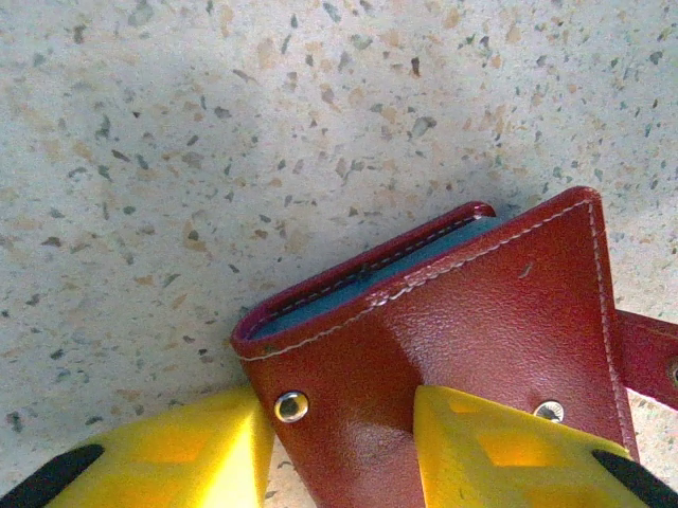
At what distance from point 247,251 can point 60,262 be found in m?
0.03

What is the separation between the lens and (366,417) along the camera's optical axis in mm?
85

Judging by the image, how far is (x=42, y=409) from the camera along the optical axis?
0.08m

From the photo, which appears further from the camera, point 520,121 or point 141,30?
point 520,121

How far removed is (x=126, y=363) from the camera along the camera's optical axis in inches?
3.17

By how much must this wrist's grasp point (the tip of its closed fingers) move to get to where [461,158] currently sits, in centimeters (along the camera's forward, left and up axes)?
(0.1, -2.7, 5.6)

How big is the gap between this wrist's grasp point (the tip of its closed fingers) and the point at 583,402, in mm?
61

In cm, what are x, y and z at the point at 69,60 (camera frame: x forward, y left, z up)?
(6.5, 4.3, 3.1)

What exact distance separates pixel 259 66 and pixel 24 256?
5.3 centimetres

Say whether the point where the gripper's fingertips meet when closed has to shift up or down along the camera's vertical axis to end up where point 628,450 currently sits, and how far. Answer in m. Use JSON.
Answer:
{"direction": "down", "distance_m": 0.020}

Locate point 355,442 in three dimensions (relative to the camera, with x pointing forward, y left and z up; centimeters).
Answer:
(8.6, -0.3, -4.0)

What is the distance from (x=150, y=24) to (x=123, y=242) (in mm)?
37

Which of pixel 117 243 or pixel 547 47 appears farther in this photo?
pixel 547 47

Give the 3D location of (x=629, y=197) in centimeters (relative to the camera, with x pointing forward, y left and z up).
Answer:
(11.7, -8.4, 1.6)

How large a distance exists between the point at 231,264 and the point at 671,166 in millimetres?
128

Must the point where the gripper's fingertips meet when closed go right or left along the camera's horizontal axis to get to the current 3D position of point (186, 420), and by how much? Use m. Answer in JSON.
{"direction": "left", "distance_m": 0.028}

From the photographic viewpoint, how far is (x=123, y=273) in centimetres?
7.6

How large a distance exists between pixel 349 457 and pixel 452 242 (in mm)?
50

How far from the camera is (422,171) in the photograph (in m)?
0.09

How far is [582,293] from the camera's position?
0.09m

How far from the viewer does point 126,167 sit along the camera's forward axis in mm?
72

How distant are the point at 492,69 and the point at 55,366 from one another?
10.8 centimetres

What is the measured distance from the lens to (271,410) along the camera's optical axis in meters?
0.08

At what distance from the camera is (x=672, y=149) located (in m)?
0.12
